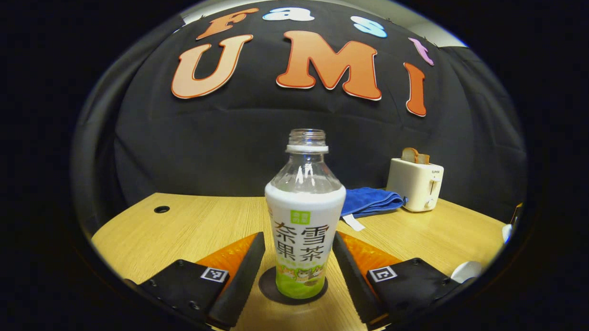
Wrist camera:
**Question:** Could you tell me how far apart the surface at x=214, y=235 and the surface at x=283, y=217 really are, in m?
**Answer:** 0.259 metres

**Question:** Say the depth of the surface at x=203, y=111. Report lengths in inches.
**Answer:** 15.8 inches

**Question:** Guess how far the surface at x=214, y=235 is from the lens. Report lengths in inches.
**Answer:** 10.1 inches

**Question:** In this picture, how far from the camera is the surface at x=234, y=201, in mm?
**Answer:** 446 millimetres

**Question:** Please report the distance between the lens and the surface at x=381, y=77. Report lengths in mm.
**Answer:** 424 millimetres

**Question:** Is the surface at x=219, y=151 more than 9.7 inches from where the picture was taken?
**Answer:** yes

